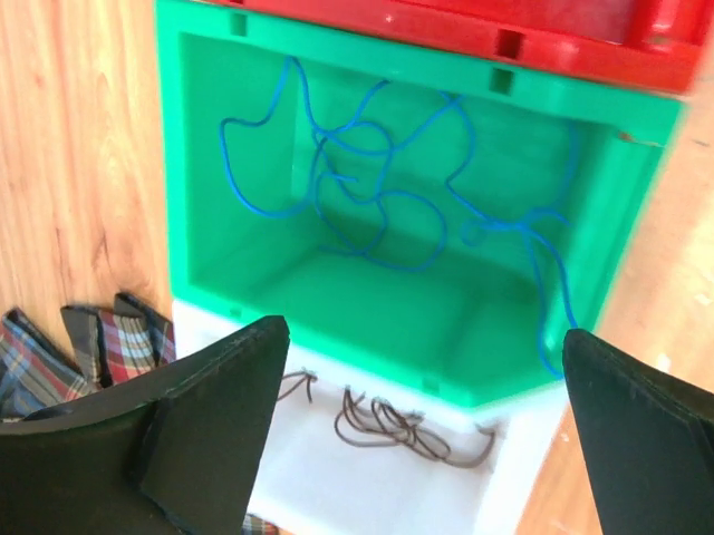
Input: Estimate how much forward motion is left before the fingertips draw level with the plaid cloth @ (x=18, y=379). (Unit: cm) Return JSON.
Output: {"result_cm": 10.1}
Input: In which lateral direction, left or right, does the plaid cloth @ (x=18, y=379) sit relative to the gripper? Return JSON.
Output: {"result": "left"}
